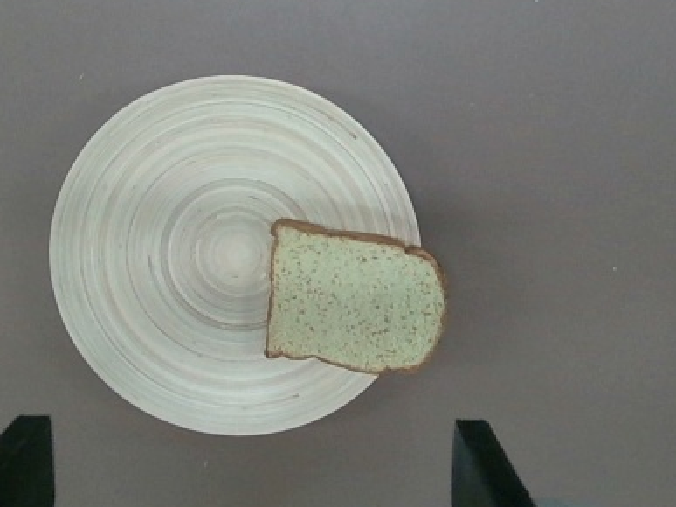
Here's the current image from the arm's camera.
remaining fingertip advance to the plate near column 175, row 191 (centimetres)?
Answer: 39.4
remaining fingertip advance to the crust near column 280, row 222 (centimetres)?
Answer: 38.6
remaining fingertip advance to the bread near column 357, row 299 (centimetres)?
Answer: 36.3
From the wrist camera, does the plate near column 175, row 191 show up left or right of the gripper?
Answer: left
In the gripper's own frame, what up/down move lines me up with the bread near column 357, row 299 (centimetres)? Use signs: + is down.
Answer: 6.6
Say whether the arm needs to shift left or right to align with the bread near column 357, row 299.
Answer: right
